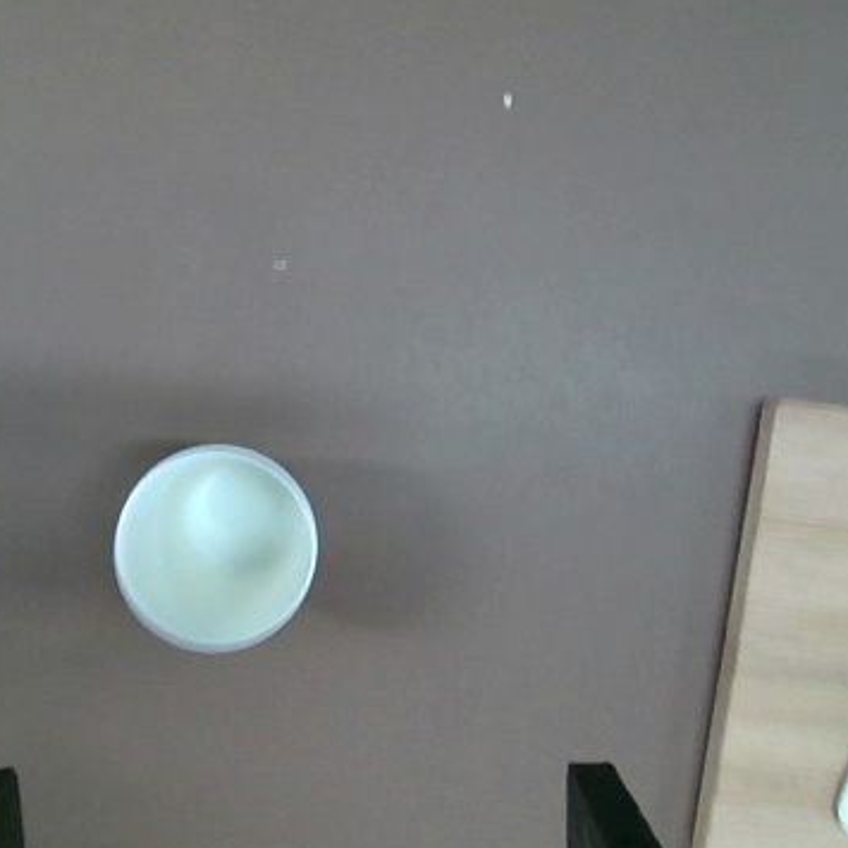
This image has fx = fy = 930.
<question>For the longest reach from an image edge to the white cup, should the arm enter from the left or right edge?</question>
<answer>right</answer>
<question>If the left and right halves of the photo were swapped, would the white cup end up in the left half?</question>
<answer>no</answer>
